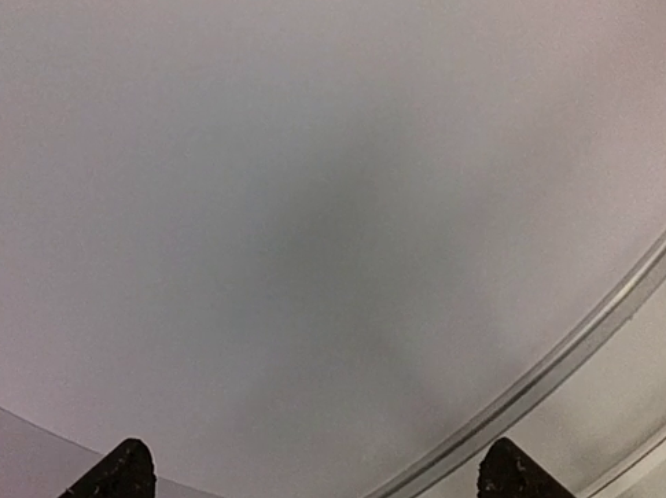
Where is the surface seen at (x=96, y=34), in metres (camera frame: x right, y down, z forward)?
(-0.156, -0.140, 0.258)

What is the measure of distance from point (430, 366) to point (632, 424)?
0.719 ft

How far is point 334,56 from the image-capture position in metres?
0.30

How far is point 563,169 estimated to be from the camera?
378mm

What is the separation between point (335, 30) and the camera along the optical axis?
0.29m

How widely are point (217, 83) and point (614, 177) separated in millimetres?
368

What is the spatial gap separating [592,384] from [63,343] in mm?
523

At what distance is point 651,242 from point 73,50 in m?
0.59

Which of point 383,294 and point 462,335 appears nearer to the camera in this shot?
point 383,294

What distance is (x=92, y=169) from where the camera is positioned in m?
0.30

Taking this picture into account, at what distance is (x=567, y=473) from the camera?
39.3cm

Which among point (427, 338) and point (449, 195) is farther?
point (427, 338)

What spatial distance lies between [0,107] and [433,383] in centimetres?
47.7

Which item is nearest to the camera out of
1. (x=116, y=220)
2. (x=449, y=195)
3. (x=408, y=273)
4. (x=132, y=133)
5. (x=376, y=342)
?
(x=132, y=133)

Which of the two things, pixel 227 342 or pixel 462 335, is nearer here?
pixel 227 342

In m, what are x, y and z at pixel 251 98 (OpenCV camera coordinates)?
(-0.055, -0.102, 0.302)

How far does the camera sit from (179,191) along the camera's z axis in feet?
1.07

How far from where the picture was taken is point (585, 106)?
35.0 cm

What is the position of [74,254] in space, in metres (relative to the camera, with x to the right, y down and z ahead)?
(-0.205, 0.006, 0.334)

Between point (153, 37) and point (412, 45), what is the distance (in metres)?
0.18

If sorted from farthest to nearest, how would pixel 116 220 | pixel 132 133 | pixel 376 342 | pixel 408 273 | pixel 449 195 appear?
1. pixel 376 342
2. pixel 408 273
3. pixel 449 195
4. pixel 116 220
5. pixel 132 133

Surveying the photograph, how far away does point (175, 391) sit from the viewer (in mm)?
426

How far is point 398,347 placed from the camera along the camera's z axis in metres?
0.45
